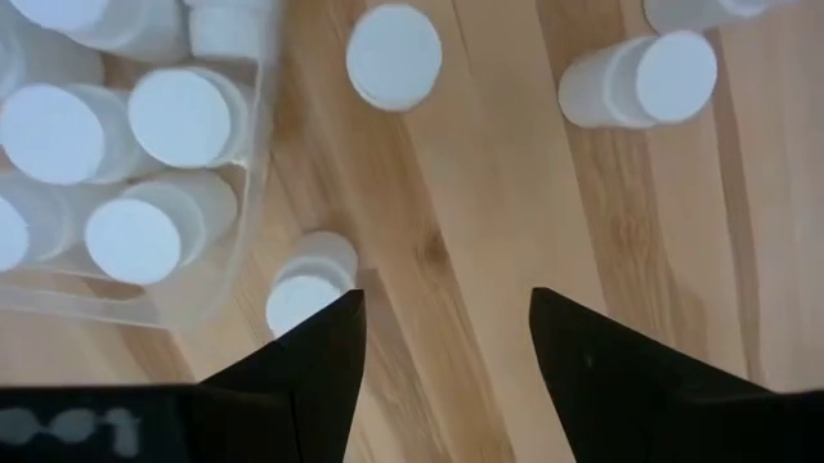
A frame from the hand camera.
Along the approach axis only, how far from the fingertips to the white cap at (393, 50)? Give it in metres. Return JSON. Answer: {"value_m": 0.076}
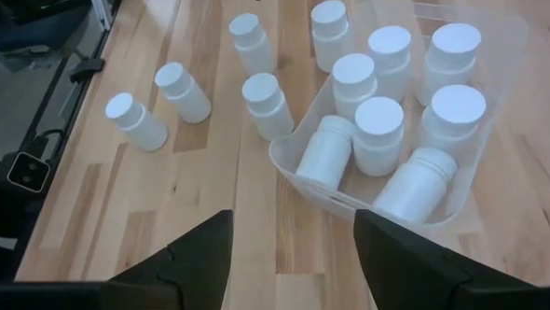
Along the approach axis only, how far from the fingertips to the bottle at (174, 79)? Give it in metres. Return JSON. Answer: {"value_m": 0.246}
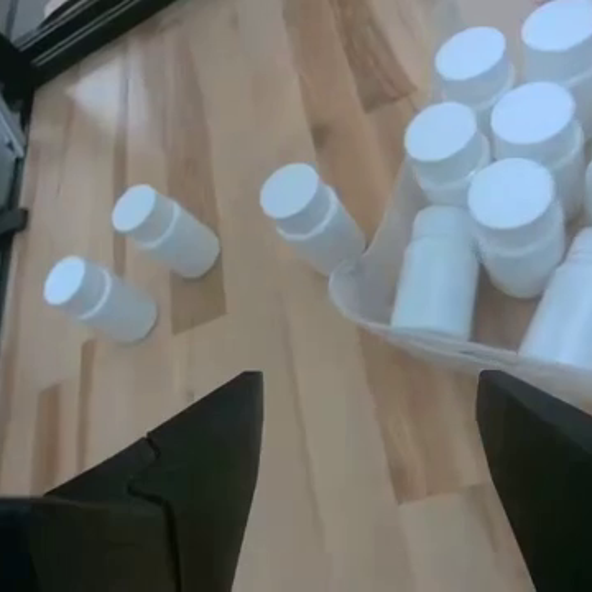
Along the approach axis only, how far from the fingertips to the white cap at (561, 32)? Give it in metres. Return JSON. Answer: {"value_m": 0.184}
